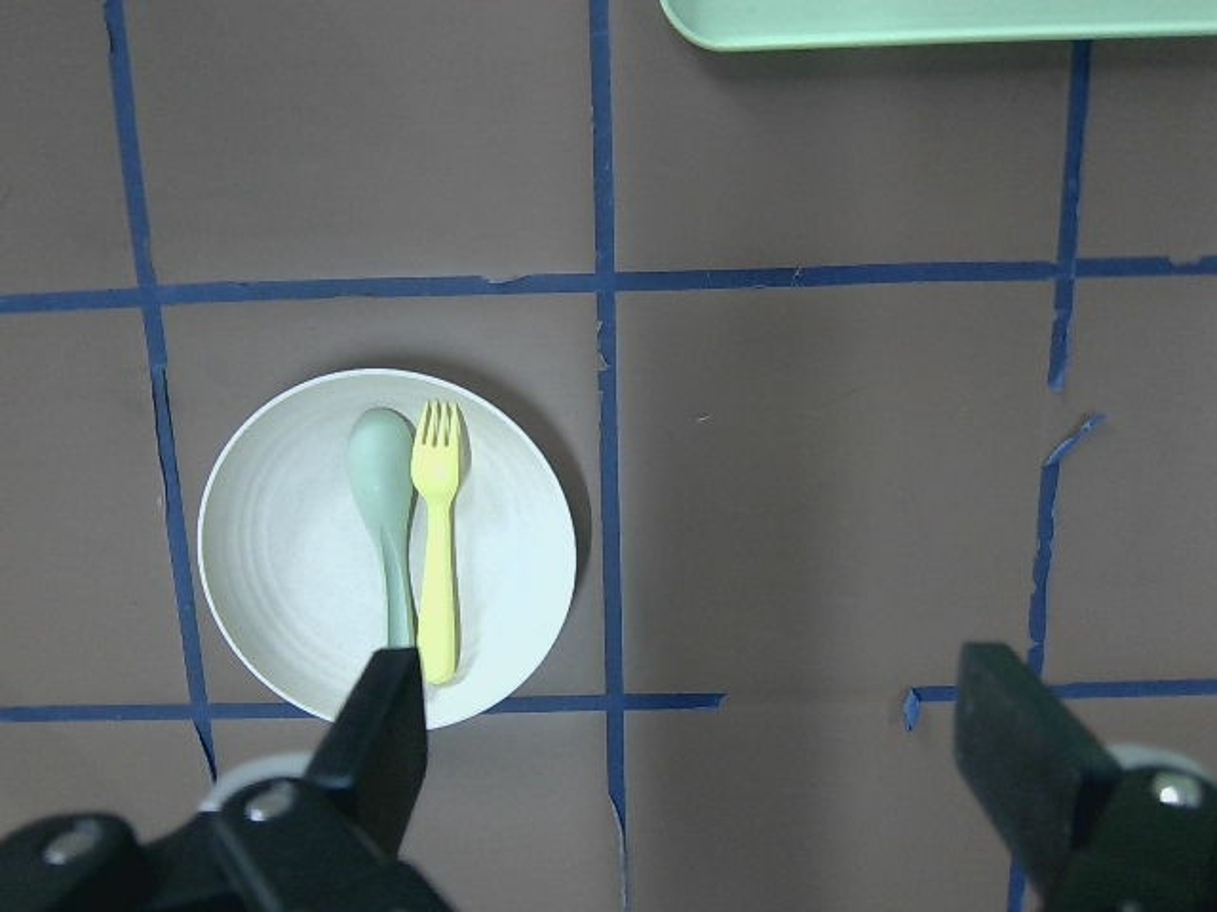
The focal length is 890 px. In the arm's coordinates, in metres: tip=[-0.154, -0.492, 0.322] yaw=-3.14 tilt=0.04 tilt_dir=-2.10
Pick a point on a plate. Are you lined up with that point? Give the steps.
Plate: at (289, 561)
Spot straight below the gripper: (648, 420)
Error right in the image ≈ -0.198 m
Error up in the image ≈ -0.076 m
Image right, in the arm's axes = (cos(yaw), sin(yaw)) = (cos(-3.14), sin(-3.14)) = (-1.000, -0.002)
Image up, in the arm's axes = (-sin(yaw), cos(yaw)) = (0.002, -1.000)
Move = error right · image right + error up · image up = -0.198 · (-1.000, -0.002) + (-0.076) · (0.002, -1.000) = (0.198, 0.076) m
Target = tip + move = (-0.154, -0.492) + (0.198, 0.076) = (0.044, -0.416) m
Distance to move = √(0.198² + 0.076²) = 0.212 m
Lined up (within 0.02 m)? 0.212 ≥ 0.02, so no
